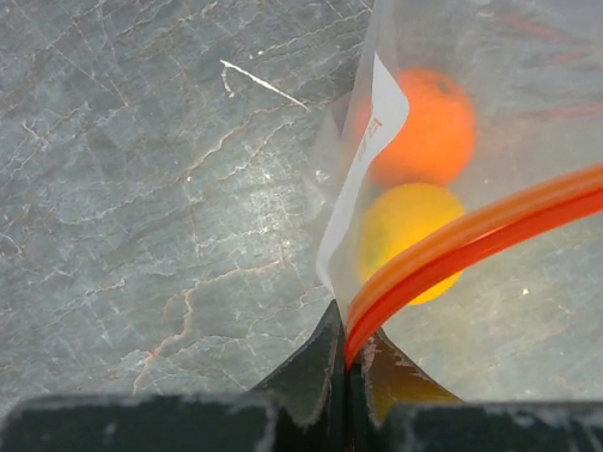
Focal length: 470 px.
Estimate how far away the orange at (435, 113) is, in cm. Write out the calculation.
Actual size ≈ 7.7 cm
Edges: (415, 182), (447, 76)
Apparent size = √((447 − 415)² + (182 − 76)²) = 111 px
Depth = focal length × actual size / apparent size = 470 × 7.7 / 111 = 32.6 cm
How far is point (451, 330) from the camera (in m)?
0.380
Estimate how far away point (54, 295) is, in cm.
36.7
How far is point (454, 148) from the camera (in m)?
0.338
